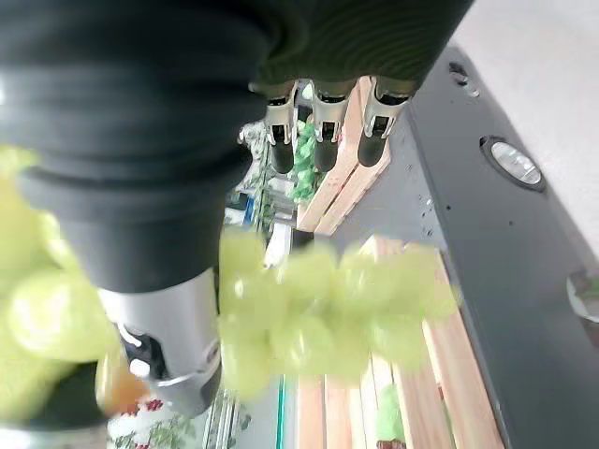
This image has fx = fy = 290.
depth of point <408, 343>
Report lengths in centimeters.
11.7 centimeters from the camera.
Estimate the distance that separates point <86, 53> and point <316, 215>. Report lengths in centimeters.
roughly 101.5 centimeters
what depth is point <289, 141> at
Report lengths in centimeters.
Approximately 19.0 centimeters.
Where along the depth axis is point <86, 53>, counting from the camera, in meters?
0.041 meters from the camera.
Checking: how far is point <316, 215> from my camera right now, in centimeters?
Looks like 104.4 centimeters.
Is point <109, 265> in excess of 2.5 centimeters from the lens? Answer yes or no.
Yes.
